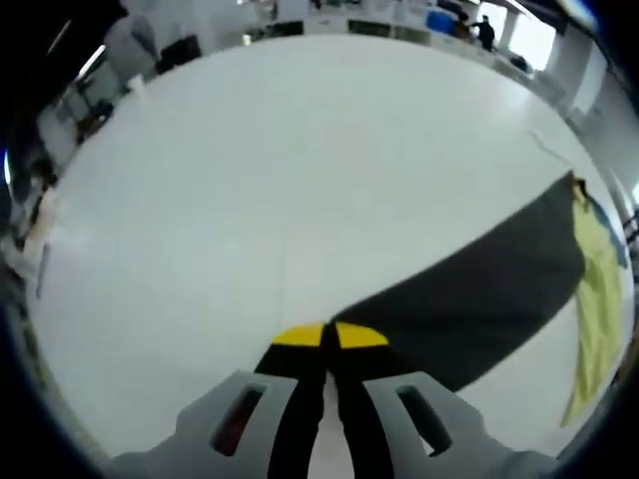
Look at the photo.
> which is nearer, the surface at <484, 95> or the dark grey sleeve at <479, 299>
dark grey sleeve at <479, 299>
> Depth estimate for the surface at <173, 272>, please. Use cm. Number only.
13.7
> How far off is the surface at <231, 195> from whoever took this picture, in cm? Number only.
16.9
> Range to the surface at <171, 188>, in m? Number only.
0.179
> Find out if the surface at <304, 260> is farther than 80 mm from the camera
yep
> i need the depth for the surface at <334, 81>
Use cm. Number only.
27.0
